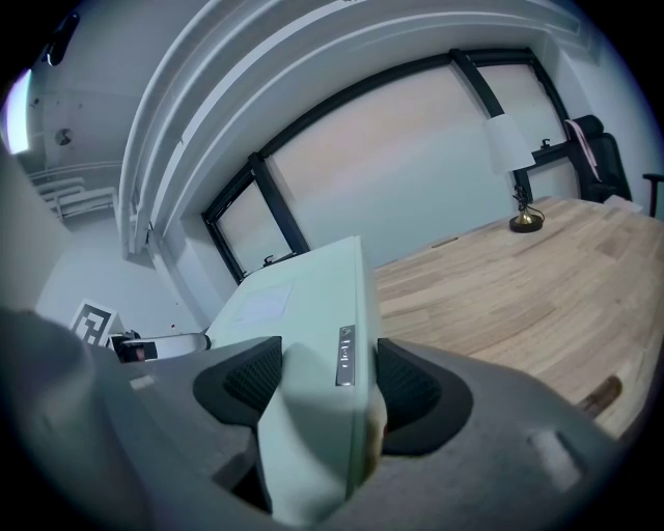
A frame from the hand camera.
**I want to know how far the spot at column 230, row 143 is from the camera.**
712 millimetres.

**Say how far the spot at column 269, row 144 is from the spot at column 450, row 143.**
1166 millimetres.

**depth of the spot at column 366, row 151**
813 millimetres.

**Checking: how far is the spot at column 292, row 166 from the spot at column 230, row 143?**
425 millimetres.

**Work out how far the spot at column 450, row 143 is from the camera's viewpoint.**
645 millimetres.

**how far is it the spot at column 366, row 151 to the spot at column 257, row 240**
1067 millimetres.

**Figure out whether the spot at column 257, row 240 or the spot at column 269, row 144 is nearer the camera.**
The spot at column 269, row 144.

